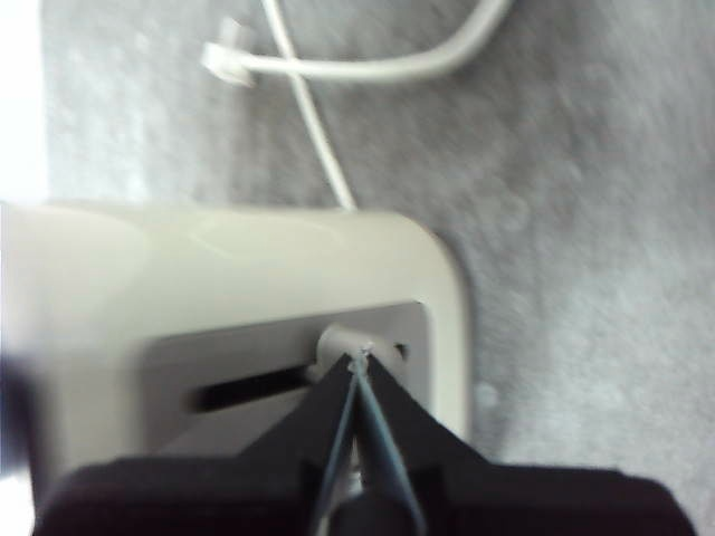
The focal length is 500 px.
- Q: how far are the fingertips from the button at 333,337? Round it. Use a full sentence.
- The separation between the fingertips and the button at 333,337 measures 2 centimeters.
